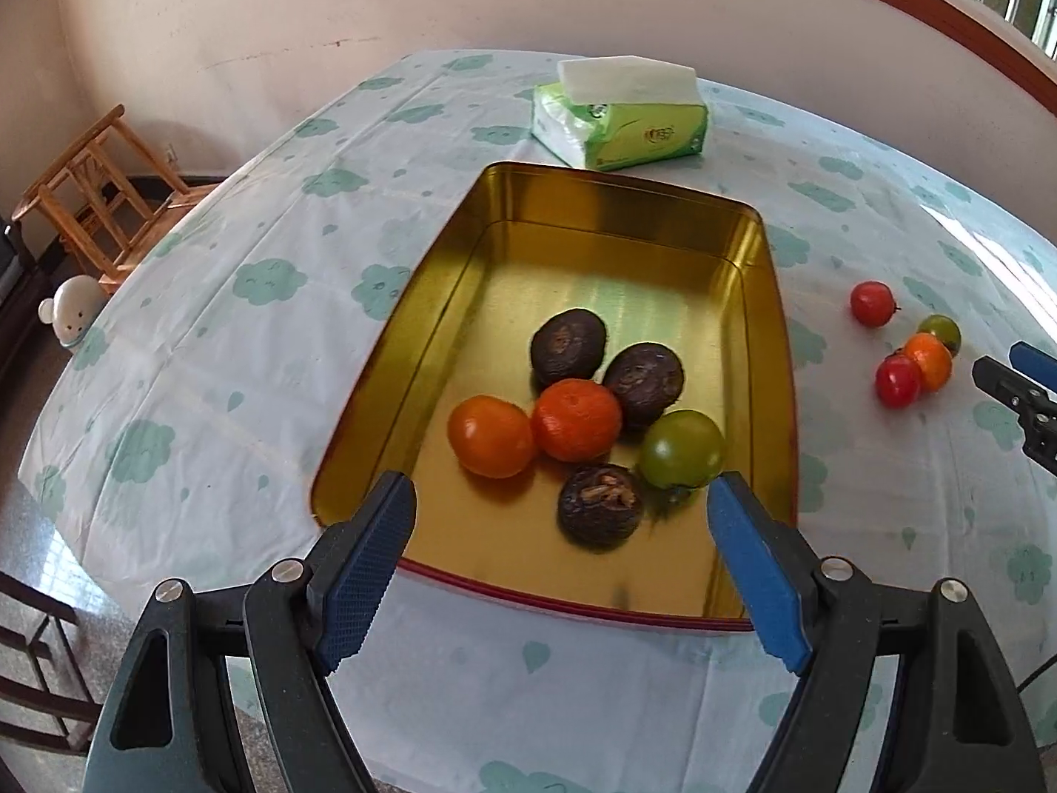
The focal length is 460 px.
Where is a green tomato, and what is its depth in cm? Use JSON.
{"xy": [681, 449], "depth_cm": 17.8}
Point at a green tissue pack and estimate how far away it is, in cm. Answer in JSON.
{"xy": [624, 120], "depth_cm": 32.3}
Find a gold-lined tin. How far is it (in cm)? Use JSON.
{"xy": [624, 209], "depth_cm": 28.0}
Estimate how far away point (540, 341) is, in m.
0.220
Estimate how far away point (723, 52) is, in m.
0.653
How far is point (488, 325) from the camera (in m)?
0.252
